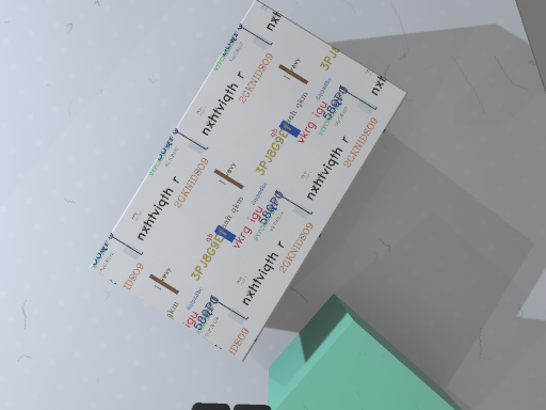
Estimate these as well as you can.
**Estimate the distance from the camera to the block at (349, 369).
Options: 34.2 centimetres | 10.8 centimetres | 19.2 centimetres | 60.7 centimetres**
19.2 centimetres

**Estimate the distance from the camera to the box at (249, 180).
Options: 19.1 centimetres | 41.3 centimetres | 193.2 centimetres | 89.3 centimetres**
19.1 centimetres

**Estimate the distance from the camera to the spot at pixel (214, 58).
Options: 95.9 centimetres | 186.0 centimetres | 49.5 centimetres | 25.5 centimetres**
25.5 centimetres

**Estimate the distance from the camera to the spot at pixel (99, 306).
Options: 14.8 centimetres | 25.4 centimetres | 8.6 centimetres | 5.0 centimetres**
25.4 centimetres

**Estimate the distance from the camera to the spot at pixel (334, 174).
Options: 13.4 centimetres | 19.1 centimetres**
19.1 centimetres

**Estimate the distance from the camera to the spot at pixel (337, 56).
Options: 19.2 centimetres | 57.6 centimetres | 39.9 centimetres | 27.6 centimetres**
19.2 centimetres

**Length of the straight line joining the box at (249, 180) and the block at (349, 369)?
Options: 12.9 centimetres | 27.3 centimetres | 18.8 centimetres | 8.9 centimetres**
8.9 centimetres

